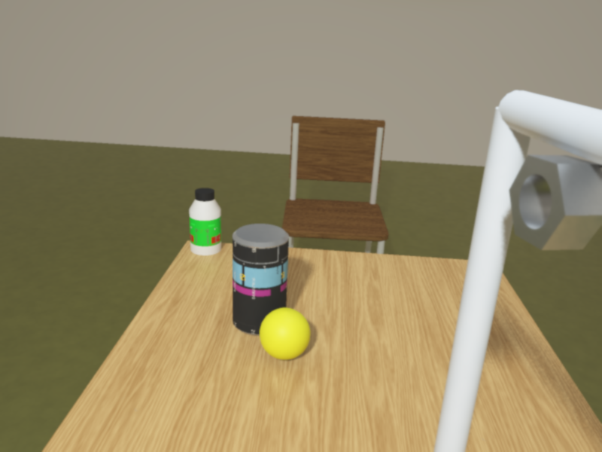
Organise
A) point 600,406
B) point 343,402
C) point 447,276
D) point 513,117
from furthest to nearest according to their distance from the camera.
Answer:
point 600,406 → point 447,276 → point 343,402 → point 513,117

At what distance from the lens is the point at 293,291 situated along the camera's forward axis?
0.735m

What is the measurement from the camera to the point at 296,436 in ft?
1.570

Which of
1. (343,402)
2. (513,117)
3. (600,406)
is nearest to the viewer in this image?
(513,117)

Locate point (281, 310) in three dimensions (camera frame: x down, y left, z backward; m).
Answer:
(0.093, 0.021, -0.575)

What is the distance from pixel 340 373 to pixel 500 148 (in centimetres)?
38.5

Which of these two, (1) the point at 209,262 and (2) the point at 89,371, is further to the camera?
(2) the point at 89,371

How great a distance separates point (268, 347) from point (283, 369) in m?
0.030

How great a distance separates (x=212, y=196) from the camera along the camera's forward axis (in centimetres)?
81.3

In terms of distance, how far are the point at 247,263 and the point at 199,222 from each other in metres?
0.246

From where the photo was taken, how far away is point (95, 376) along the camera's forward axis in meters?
0.544

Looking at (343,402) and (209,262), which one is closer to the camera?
(343,402)

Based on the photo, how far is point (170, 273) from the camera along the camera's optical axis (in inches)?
30.26

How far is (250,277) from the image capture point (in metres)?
0.595

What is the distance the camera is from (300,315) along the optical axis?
578mm

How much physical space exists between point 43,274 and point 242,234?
238.9cm

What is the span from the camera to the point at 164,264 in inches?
110.23

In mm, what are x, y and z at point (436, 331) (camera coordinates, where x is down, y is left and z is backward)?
(132, -169, -654)

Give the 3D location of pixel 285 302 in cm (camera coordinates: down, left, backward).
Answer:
(9.3, 1.9, -63.4)

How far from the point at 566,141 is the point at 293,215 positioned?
6.865 ft

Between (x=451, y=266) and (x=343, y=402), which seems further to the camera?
(x=451, y=266)

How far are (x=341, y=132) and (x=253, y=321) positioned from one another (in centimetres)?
184.0

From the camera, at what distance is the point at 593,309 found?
255.7 cm
